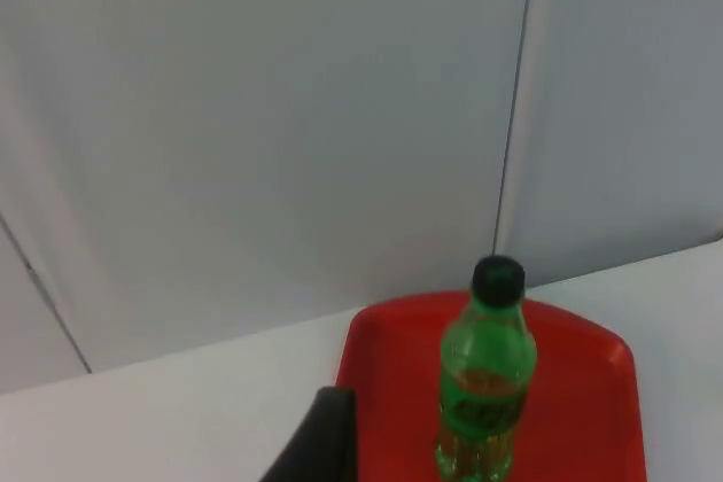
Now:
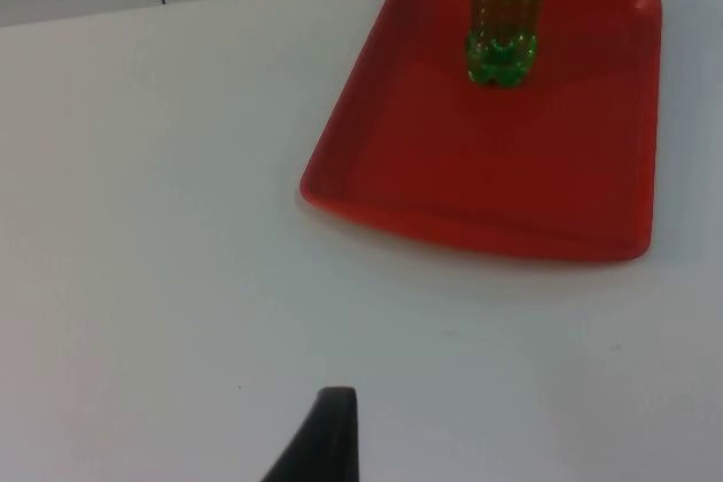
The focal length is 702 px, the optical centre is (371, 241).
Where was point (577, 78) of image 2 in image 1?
[560, 475]
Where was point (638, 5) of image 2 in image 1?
[612, 358]
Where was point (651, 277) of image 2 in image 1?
out of view
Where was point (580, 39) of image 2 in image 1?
[555, 409]
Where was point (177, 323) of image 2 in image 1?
out of view
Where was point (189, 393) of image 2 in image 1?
out of view
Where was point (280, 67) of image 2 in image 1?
[226, 468]
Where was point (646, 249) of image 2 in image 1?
out of view
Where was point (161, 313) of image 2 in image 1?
out of view
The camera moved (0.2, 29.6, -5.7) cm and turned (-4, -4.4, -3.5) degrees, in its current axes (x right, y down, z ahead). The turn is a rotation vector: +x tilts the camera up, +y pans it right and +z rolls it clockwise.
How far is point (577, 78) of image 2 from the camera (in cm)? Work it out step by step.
Same point in image 1: (560, 475)
Lens distortion: small
With the camera's turn undone = (560, 475) rotated by (4, 4.4, 3.5) degrees = (601, 439)
Shift in y = 439 - 78 = 361 px
Pixels from centre = 439 - 241 = 198 px
Depth = (focal length * move down - pixels from centre * move ahead) / shift = (702 * 29.6 - 198 * (-5.7)) / 361 = (20779.2 - (-1128.6)) / 361 = 21907.8 / 361 = 60.7 cm
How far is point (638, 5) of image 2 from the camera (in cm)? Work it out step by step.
Same point in image 1: (612, 358)
Lens distortion: small
With the camera's turn undone = (612, 358) rotated by (4, 4.4, 3.5) degrees = (665, 327)
Shift in y = 327 - 5 = 322 px
Pixels from centre = 327 - 241 = 86 px
Depth = (focal length * move down - pixels from centre * move ahead) / shift = (702 * 29.6 - 86 * (-5.7)) / 322 = (20779.2 - (-490.2)) / 322 = 21269.4 / 322 = 66.1 cm
